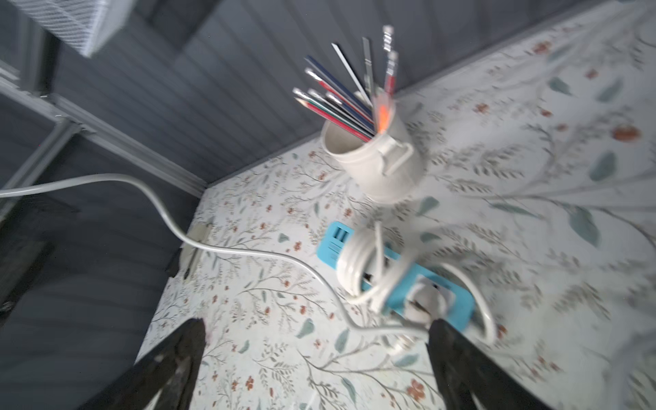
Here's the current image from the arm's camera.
In an image editor, if I drag the pencil cup at (383, 164) horizontally until it overlaps the gripper, which direction, right or left, do I drag? -> left
If the gripper and the pencil cup at (383, 164) were listed in the camera's left-to-right order, would the pencil cup at (383, 164) come last? -> yes
